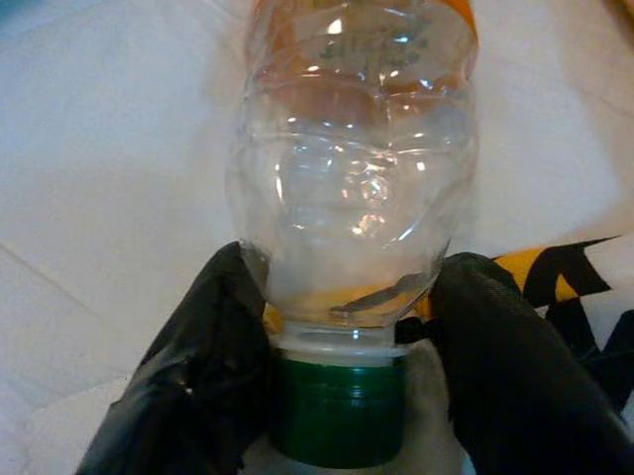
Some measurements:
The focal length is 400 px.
Compute the depth of the spot at pixel x=513, y=98 in camera coordinates.
Answer: ~116 mm
How far away from the viewer does the spot at pixel x=494, y=226 sit?
Answer: ~98 mm
How far is the spot at pixel x=43, y=412 from me, looking through this camera?
Answer: ~95 mm
How far is the spot at pixel x=444, y=424 from where the picture was taken?
Answer: ~80 mm
What's the straight distance from the spot at pixel x=494, y=226 over to the spot at pixel x=334, y=374?
Answer: ~55 mm
Work out how far the spot at pixel x=56, y=264 is from the camera's viewpoint.
Answer: ~108 mm
Could you estimate how far the spot at pixel x=334, y=374 is from the camera?
Answer: ~71 mm
220 mm — is the spot at pixel x=92, y=418 closer than that to the camera?
Answer: Yes
